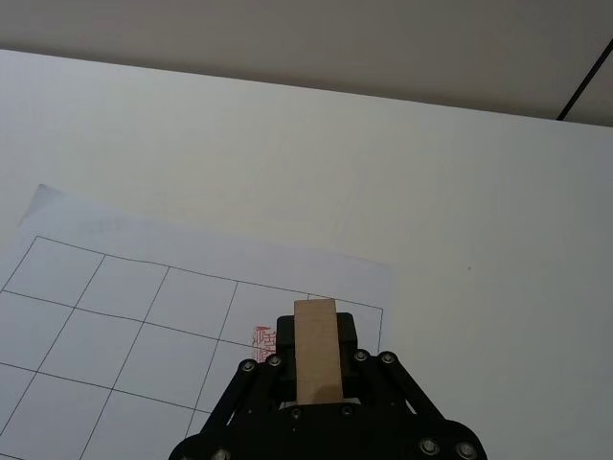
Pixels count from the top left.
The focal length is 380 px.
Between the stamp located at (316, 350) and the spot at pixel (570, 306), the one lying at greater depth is the spot at pixel (570, 306).
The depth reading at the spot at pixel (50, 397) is 17.3cm.
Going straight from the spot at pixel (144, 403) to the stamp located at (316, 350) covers 8.5cm.
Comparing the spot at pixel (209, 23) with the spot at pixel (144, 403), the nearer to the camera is the spot at pixel (144, 403).
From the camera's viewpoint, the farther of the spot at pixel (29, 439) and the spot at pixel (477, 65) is the spot at pixel (477, 65).
